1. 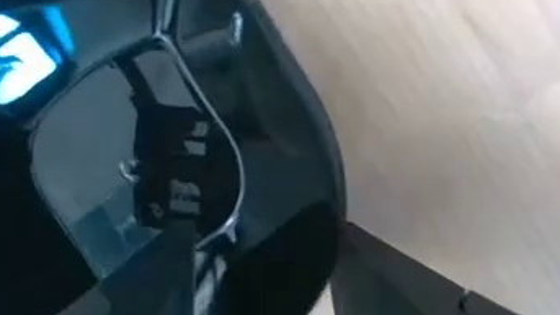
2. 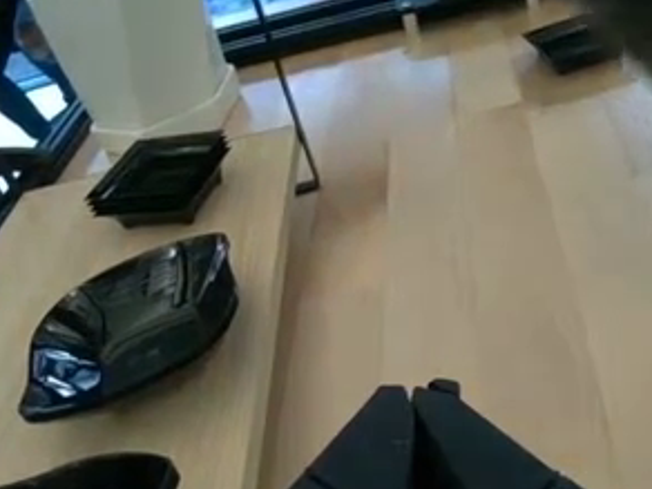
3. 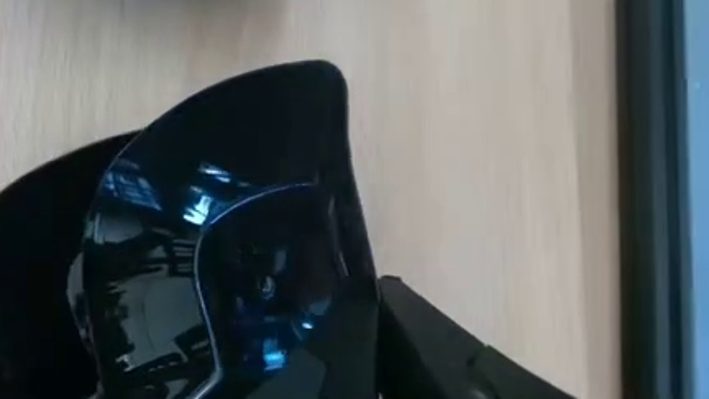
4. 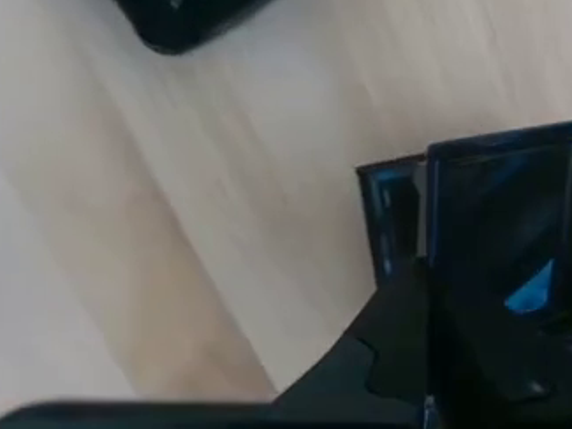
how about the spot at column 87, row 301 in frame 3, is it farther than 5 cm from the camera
Yes

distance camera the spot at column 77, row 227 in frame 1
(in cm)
Roughly 10.0 cm.

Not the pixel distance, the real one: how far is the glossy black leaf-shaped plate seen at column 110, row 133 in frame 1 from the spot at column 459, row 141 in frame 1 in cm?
approx 6.7 cm

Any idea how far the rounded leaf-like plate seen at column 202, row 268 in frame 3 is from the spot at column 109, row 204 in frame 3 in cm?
I get 2.4 cm.

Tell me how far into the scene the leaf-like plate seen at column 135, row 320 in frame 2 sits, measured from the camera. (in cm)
Close to 29.8 cm.

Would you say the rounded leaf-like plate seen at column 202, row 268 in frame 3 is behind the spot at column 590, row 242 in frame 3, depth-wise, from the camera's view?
No

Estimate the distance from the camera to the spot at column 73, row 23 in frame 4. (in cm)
Roughly 17.2 cm.

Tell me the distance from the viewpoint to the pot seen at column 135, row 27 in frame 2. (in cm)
Roughly 54.2 cm.

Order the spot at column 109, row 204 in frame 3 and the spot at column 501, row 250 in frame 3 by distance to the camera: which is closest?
I'd say the spot at column 109, row 204 in frame 3.

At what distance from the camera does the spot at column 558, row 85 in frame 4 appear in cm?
The depth is 20.5 cm.

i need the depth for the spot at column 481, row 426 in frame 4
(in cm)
Approximately 7.0 cm.

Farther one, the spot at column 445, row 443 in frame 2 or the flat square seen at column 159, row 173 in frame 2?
The flat square seen at column 159, row 173 in frame 2 is deeper.

